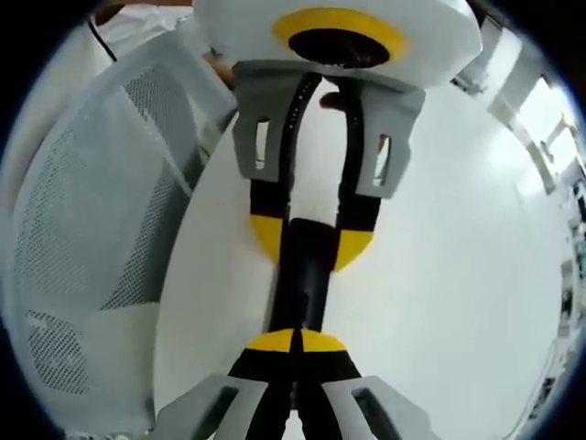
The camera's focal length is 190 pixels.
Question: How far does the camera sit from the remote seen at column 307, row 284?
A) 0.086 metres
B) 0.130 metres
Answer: B

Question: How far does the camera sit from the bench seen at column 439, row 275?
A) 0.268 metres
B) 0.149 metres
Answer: B

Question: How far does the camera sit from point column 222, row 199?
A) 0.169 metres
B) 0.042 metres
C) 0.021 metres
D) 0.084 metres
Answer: A

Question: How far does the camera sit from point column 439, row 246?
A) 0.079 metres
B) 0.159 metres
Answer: B

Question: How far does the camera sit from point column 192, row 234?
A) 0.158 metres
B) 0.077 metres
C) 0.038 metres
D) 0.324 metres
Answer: A

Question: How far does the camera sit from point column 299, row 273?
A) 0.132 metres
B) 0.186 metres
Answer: A

